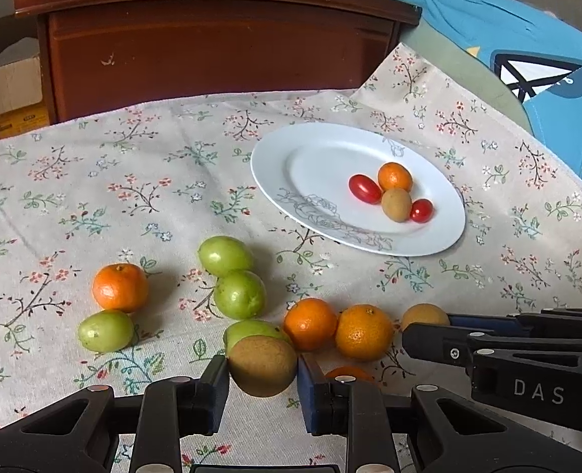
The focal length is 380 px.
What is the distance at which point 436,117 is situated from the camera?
0.449 metres

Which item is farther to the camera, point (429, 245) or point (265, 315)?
point (429, 245)

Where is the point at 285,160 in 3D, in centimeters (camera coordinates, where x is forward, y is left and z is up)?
(35.2, 0.5, 7.2)

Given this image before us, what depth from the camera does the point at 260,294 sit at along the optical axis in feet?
0.684

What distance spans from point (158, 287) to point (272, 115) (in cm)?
26.2

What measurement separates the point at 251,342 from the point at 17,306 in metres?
0.165

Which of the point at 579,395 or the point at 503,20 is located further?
the point at 503,20

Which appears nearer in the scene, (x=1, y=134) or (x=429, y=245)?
(x=429, y=245)

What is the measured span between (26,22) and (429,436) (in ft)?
2.817

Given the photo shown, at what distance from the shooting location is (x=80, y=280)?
219mm

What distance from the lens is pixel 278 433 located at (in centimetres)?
17.1

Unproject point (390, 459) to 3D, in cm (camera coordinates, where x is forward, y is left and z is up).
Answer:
(6.3, -2.0, -4.3)

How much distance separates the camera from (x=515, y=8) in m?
0.319

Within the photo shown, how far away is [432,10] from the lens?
422mm

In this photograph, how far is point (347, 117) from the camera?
468mm

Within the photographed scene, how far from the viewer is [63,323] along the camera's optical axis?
7.55 inches

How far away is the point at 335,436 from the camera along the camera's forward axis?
173mm

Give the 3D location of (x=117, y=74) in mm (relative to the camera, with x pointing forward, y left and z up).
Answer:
(355, 185, 182)

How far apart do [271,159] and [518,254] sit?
261 mm

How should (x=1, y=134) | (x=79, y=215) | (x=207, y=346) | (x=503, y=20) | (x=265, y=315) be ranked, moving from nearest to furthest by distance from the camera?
(x=207, y=346) → (x=265, y=315) → (x=79, y=215) → (x=503, y=20) → (x=1, y=134)

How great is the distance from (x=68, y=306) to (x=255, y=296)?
119 mm

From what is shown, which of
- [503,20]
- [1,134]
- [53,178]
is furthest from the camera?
[1,134]

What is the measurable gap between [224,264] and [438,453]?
0.181m
